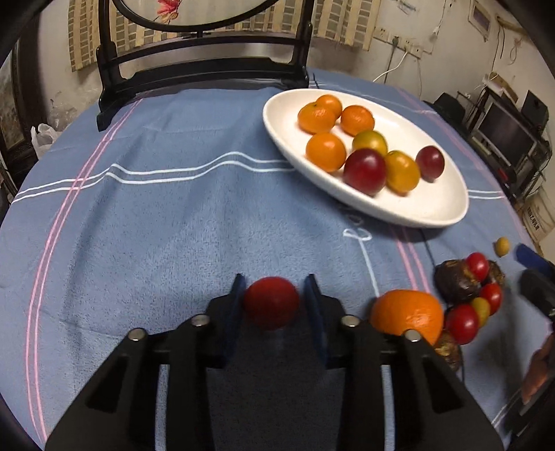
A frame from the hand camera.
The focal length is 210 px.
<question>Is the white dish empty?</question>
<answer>No, there are several round fruits or vegetables in it.</answer>
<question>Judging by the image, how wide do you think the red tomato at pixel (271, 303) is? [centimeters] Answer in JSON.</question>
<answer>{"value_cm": 2.8}</answer>
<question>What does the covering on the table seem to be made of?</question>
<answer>It seems to be made of woven fabric.</answer>
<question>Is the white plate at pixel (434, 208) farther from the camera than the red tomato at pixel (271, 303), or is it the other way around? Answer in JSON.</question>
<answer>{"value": "white plate"}</answer>
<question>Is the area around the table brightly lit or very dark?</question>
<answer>Brightly lit</answer>
